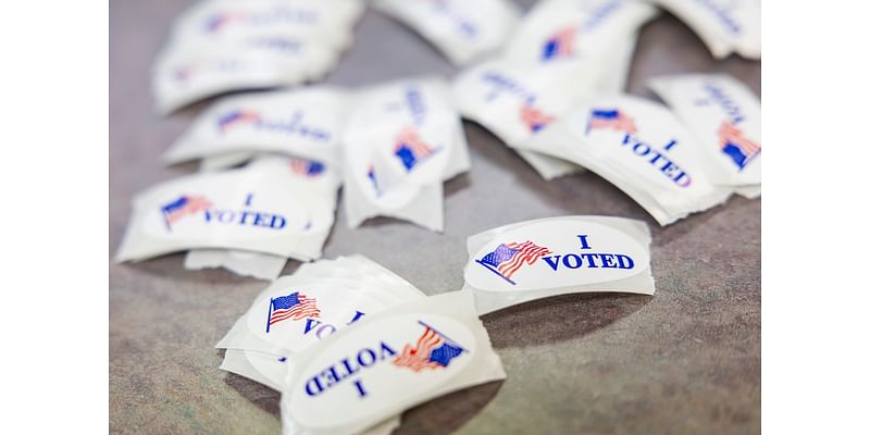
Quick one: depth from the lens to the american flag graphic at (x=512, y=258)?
approximately 13.1 inches

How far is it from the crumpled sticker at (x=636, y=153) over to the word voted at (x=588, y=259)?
approximately 1.8 inches

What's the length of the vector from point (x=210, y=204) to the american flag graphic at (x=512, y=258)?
approximately 4.0 inches

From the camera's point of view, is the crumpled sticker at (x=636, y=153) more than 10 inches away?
yes

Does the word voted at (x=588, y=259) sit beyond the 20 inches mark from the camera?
no

